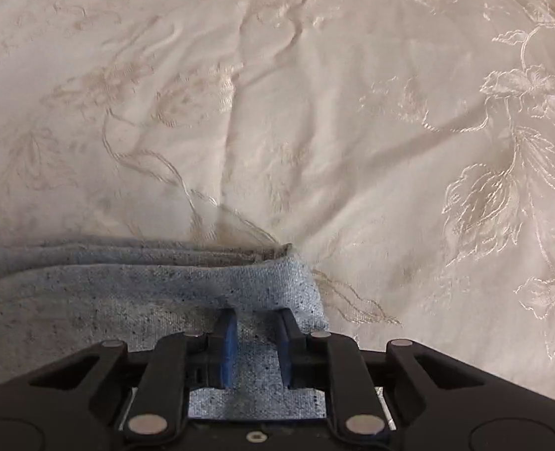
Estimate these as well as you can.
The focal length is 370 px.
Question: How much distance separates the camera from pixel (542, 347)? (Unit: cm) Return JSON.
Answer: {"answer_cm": 15.4}

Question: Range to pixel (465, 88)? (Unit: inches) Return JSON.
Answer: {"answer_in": 9.1}

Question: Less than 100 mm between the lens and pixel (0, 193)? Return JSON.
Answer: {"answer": false}

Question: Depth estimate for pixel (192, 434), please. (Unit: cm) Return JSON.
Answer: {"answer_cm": 5.5}

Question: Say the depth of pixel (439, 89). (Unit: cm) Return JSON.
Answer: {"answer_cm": 23.1}

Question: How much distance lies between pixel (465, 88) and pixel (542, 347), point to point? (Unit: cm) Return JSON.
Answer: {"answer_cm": 17.9}

